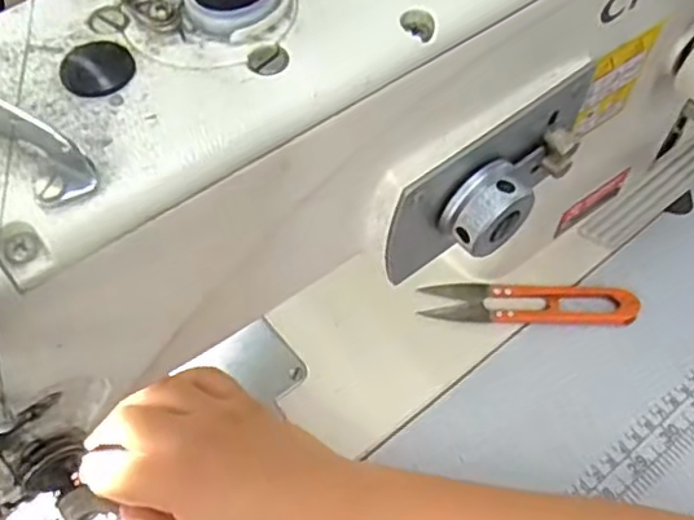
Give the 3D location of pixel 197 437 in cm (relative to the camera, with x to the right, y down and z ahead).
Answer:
(-6.9, 8.2, 34.1)

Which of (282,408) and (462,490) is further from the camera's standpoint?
(282,408)

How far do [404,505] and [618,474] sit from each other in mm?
123

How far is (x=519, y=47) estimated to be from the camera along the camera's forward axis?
26.7 cm

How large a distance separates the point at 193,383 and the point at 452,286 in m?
0.158

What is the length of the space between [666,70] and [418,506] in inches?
9.13

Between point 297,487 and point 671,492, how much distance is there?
18.7cm

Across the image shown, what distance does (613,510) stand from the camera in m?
0.320

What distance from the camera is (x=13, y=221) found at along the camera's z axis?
18.6 cm

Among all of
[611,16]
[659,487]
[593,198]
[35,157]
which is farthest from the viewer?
[593,198]

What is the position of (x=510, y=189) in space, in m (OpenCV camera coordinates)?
(0.062, -0.027, 0.287)

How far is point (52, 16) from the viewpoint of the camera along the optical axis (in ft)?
0.741

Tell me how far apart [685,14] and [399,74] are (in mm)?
187

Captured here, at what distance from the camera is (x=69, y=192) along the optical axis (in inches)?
7.44

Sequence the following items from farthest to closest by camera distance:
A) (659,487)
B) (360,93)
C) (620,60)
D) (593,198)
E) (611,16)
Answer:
(593,198) → (659,487) → (620,60) → (611,16) → (360,93)

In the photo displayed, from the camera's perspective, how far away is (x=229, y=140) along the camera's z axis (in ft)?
0.669

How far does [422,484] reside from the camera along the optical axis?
1.085ft

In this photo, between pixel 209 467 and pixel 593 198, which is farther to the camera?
pixel 593 198

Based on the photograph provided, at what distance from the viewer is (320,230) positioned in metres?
0.271

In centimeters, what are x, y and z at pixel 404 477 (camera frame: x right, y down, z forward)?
(2.6, 9.7, 33.4)

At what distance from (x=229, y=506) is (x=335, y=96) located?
7.83 inches

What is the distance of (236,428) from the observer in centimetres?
34.7

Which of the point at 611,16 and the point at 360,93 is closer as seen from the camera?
the point at 360,93
